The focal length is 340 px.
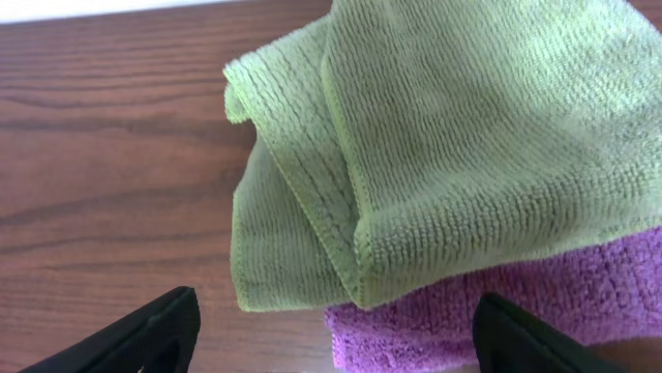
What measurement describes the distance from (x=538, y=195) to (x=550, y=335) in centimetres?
5.1

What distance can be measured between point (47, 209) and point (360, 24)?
8.55 inches

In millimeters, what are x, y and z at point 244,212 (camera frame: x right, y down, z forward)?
(-36, 10, 135)

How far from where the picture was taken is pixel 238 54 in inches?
8.04

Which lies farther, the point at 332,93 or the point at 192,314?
the point at 332,93

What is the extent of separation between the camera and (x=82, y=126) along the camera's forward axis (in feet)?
0.700

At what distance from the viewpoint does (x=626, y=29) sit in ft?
0.377

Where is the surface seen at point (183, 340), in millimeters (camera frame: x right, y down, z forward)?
(-39, 40, 88)

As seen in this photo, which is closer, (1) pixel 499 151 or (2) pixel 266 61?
(1) pixel 499 151

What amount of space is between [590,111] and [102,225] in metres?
0.243

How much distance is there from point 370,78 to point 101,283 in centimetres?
18.7

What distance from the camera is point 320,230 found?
123 mm

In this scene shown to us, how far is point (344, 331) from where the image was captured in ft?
0.453

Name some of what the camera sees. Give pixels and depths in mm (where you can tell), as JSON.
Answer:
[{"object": "folded lime-green cloth", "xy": [486, 124], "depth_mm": 115}, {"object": "purple cloth", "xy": [517, 302]}]

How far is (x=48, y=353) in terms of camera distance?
187 millimetres

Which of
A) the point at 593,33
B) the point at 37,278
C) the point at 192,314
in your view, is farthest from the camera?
the point at 37,278

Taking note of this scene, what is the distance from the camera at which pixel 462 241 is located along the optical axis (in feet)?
0.346

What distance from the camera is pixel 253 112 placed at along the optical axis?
0.132m
